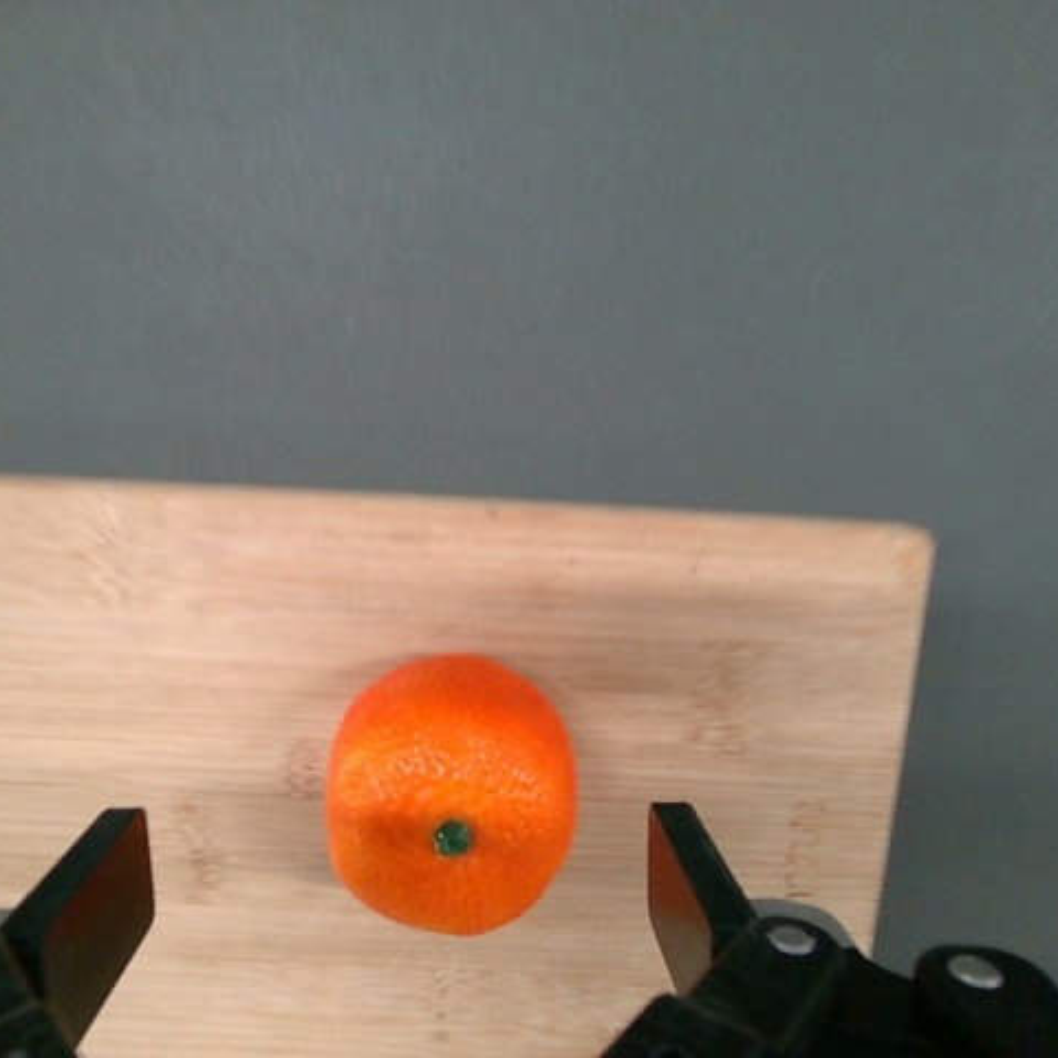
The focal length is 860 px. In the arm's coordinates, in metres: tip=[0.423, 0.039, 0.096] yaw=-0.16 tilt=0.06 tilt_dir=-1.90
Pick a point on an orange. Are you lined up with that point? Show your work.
Orange: pixel (452, 770)
Spot straight below the gripper: (414, 774)
Gap right in the image ~ 0.009 m
Gap up in the image ~ 0.000 m
Image right, in the arm's axes = (cos(yaw), sin(yaw)) = (cos(-0.16), sin(-0.16)) = (0.987, -0.159)
Image up, in the arm's axes = (-sin(yaw), cos(yaw)) = (0.159, 0.987)
Move = gap right * image right + gap up * image up = 0.009 * (0.987, -0.159) + 0.000 * (0.159, 0.987) = (0.009, -0.001) m
Goal = tip + move = (0.423, 0.039) + (0.009, -0.001) = (0.432, 0.038) m
Length of the move = sqrt(0.009**2 + (-0.001)**2) = 0.009 m
Lined up (within 0.02 m)? 0.009 < 0.02, so yes
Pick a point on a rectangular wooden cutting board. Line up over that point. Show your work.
Rectangular wooden cutting board: pixel (36, 651)
Spot straight below the gripper: (414, 774)
Gap right in the image ~ -0.115 m
Gap up in the image ~ 0.017 m
Image right, in the arm's axes = (cos(yaw), sin(yaw)) = (cos(-0.16), sin(-0.16)) = (0.987, -0.159)
Image up, in the arm's axes = (-sin(yaw), cos(yaw)) = (0.159, 0.987)
Move = gap right * image right + gap up * image up = -0.115 * (0.987, -0.159) + 0.017 * (0.159, 0.987) = (-0.111, 0.035) m
Goal = tip + move = (0.423, 0.039) + (-0.111, 0.035) = (0.312, 0.074) m
Length of the move = sqrt((-0.111)**2 + 0.035**2) = 0.116 m
Lined up to begin with (within 0.02 m)? 0.116 >= 0.02, so no
